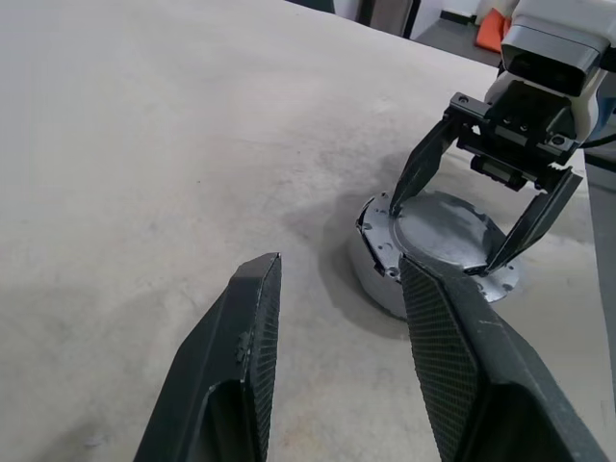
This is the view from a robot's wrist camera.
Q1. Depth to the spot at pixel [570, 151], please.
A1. 20.5 cm

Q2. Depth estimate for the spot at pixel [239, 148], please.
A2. 31.3 cm

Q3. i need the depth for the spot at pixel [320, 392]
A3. 18.2 cm

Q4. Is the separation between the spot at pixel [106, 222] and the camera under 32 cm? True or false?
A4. true

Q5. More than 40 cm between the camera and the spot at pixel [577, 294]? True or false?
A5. false

